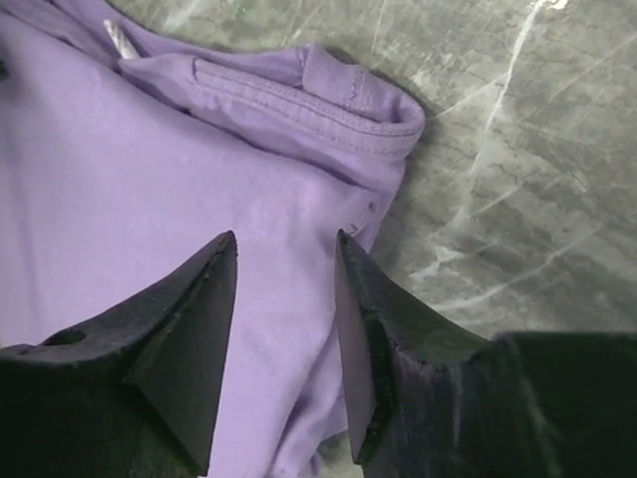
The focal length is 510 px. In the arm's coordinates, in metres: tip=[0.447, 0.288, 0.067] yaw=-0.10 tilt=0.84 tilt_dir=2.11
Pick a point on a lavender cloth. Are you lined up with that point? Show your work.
Lavender cloth: at (114, 161)
Where the gripper would land if lowered straight down: (335, 219)
Gap right in the picture ~ -0.112 m
Gap up in the picture ~ 0.009 m
Picture right, in the arm's axes = (cos(yaw), sin(yaw)) = (cos(-0.10), sin(-0.10)) = (0.995, -0.100)
Picture up, in the arm's axes = (-sin(yaw), cos(yaw)) = (0.100, 0.995)
Move = gap right * picture right + gap up * picture up = -0.112 * (0.995, -0.100) + 0.009 * (0.100, 0.995) = (-0.111, 0.020) m
Goal = tip + move = (0.447, 0.288) + (-0.111, 0.020) = (0.336, 0.308) m
Length of the move = sqrt((-0.111)**2 + 0.020**2) = 0.113 m
Lined up (within 0.02 m)? 0.113 >= 0.02, so no
